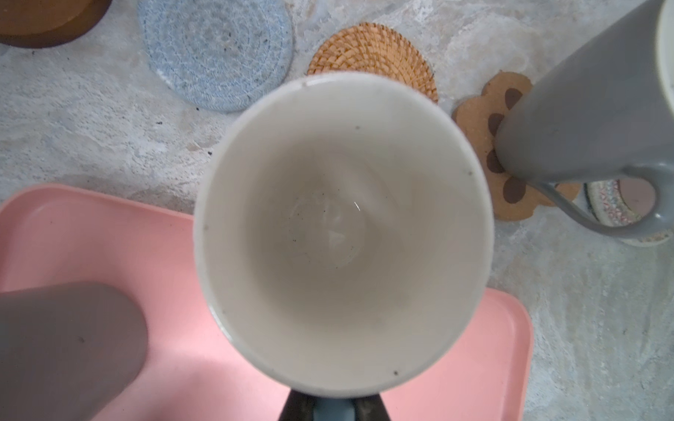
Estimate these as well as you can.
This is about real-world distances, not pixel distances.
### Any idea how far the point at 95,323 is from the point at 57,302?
Somewhere around 2.0 centimeters.

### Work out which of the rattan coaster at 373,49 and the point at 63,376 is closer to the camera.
The point at 63,376 is nearer the lens.

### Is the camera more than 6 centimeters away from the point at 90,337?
yep

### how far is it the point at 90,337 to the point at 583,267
~37.3 centimeters

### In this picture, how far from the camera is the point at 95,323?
13.0 centimeters, roughly.

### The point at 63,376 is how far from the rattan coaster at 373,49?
About 26.8 centimeters.

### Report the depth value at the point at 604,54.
It's roughly 13.7 centimeters from the lens.

